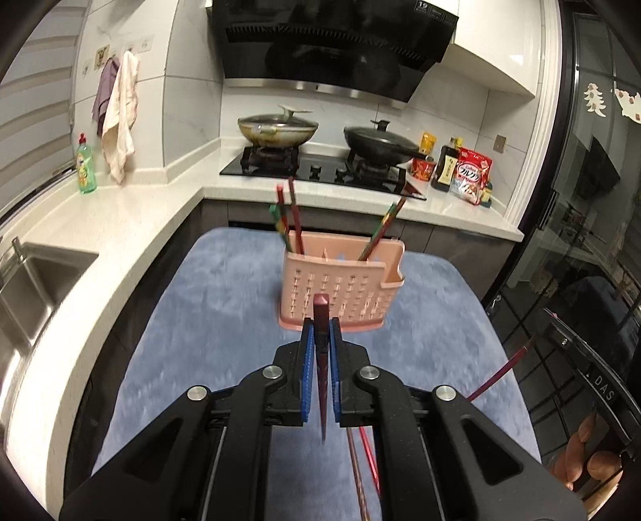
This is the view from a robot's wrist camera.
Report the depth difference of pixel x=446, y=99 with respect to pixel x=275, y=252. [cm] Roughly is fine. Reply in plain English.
Compared with pixel x=275, y=252, pixel x=446, y=99 is farther from the lens by 46 cm.

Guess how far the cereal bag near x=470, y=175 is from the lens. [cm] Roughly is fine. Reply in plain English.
The camera sees the cereal bag near x=470, y=175 at a depth of 97 cm.

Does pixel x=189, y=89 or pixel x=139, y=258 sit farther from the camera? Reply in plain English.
Between pixel x=189, y=89 and pixel x=139, y=258, the one lying at greater depth is pixel x=189, y=89.

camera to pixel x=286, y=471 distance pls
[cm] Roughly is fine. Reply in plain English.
Pixel x=286, y=471 sits 21 cm from the camera.

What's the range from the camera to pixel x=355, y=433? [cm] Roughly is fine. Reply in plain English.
The distance from the camera to pixel x=355, y=433 is 26 cm.

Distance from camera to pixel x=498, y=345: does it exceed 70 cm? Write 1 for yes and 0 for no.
0

